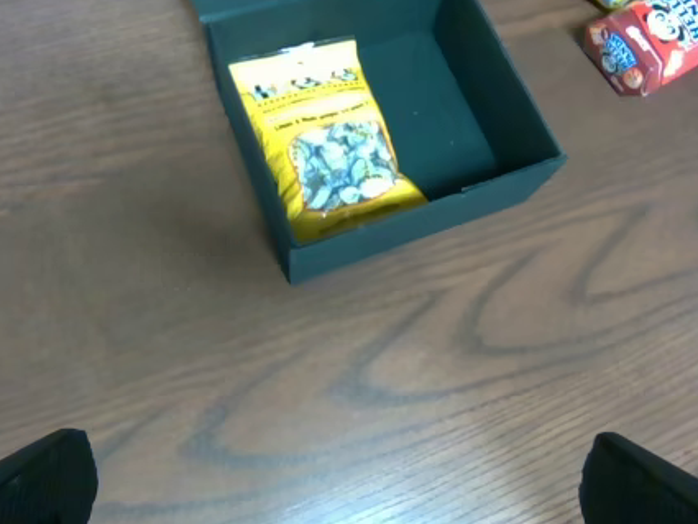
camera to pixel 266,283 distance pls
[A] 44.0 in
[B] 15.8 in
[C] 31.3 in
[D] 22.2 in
[B]
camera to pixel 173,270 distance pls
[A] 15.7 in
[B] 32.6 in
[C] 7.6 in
[A]
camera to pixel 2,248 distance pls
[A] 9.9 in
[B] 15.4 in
[B]
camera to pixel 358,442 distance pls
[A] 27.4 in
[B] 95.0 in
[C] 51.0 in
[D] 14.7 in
[D]
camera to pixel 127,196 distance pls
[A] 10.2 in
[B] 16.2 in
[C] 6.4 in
[B]
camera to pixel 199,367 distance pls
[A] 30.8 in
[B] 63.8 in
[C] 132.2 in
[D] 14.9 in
[D]
